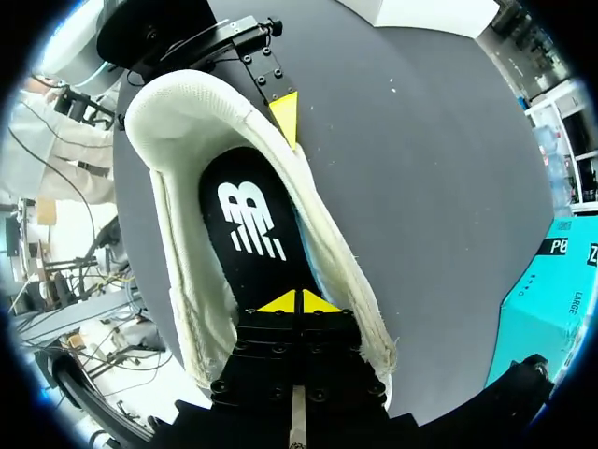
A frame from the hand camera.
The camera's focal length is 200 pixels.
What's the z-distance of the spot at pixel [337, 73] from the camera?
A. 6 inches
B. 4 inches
A.
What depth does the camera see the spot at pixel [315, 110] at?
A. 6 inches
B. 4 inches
A.
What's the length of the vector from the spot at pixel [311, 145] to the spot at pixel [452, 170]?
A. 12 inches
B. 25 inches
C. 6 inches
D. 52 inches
C.
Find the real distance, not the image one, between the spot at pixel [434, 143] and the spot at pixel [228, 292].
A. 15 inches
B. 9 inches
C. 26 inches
B.
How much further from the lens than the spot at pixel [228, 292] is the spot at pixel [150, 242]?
2 inches
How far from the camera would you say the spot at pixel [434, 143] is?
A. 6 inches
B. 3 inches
A.
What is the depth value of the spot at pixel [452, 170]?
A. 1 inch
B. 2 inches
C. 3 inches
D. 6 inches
D.
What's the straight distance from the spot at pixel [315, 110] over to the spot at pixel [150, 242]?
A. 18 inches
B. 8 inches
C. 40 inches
B.
